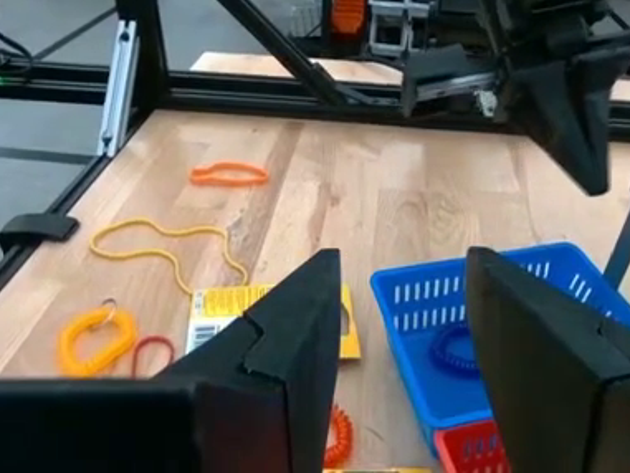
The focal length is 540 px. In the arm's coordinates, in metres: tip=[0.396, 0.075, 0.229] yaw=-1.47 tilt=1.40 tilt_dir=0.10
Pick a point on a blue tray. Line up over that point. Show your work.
Blue tray: pixel (457, 351)
Going straight down, the gripper lands: below the image
Offset right in the image ≈ 0.064 m
Offset up in the image ≈ 0.168 m
Image right, in the arm's axes = (cos(yaw), sin(yaw)) = (cos(-1.47), sin(-1.47)) = (0.101, -0.995)
Image up, in the arm's axes = (-sin(yaw), cos(yaw)) = (0.995, 0.101)
Move = offset right * image right + offset up * image up = 0.064 * (0.101, -0.995) + 0.168 * (0.995, 0.101) = (0.174, -0.047) m
Target = tip + move = (0.396, 0.075) + (0.174, -0.047) = (0.570, 0.028) m
Length of the move = sqrt(0.174^2 + (-0.047)^2) = 0.180 m
Lined up already (within 0.02 m)? 0.180 >= 0.02, so no
